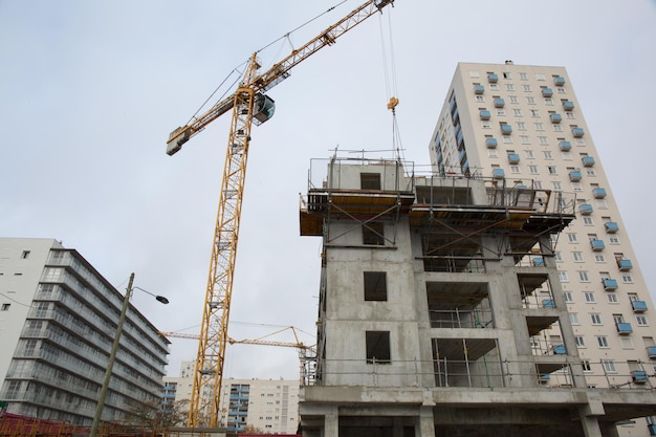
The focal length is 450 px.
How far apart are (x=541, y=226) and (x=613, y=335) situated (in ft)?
88.4

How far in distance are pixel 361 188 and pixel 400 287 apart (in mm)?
6902

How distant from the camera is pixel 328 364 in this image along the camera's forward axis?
22.7 metres

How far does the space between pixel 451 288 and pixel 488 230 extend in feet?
14.4

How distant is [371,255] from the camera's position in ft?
85.2

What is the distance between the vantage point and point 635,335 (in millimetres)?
47469

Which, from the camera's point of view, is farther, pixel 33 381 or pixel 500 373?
pixel 33 381

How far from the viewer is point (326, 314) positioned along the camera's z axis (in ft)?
79.4

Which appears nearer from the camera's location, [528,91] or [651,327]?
[651,327]

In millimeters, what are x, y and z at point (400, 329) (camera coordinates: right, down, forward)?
(3787, 5776, 23578)

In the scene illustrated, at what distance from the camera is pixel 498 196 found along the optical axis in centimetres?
3159

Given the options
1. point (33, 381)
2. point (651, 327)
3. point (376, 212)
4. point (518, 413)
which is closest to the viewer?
point (518, 413)

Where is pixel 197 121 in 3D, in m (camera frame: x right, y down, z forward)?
(-16.31, -12.18, 56.69)

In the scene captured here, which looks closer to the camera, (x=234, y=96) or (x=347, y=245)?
(x=347, y=245)

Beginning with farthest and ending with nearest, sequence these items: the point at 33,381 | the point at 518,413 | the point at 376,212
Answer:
the point at 33,381
the point at 376,212
the point at 518,413

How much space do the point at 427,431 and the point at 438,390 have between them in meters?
1.84

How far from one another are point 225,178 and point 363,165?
977 inches

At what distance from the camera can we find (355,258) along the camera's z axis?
25.9 m

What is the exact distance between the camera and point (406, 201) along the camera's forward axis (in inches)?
1035

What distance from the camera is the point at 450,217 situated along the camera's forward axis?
90.8 ft

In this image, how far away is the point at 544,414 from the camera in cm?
2256

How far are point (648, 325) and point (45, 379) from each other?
7354 centimetres

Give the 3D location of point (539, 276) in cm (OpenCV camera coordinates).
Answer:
(1301, 355, 2794)
